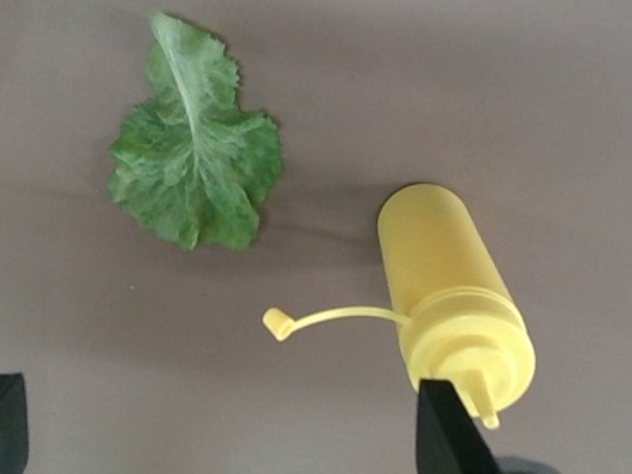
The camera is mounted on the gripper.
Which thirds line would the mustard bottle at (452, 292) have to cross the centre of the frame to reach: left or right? left
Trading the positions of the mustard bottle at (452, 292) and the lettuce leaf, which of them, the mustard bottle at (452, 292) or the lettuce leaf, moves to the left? the mustard bottle
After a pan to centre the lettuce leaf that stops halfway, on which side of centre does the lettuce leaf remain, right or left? left
